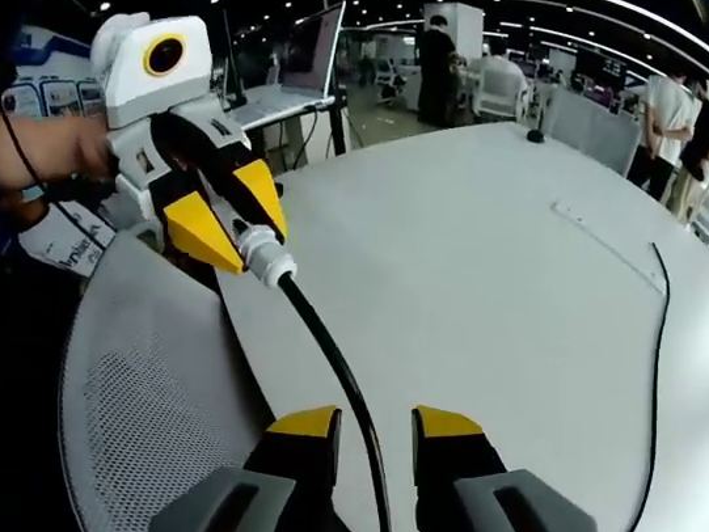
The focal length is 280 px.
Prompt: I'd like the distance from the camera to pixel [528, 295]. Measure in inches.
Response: 11.9in

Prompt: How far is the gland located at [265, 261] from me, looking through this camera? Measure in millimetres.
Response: 113mm

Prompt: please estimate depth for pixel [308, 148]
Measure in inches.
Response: 76.9in

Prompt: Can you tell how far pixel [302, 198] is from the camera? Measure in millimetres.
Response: 508mm

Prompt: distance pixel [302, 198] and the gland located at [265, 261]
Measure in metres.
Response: 0.419m

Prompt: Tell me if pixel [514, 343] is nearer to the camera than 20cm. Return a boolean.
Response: false

